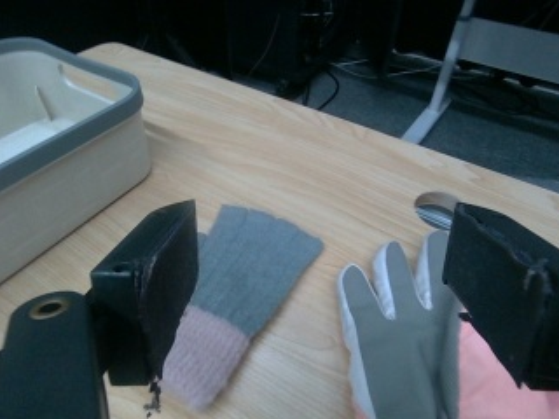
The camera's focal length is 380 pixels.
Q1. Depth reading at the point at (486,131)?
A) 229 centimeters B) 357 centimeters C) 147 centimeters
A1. C) 147 centimeters

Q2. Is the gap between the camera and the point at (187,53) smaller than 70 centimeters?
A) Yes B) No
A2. B) No

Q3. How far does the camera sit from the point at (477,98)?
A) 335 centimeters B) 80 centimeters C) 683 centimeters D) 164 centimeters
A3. D) 164 centimeters

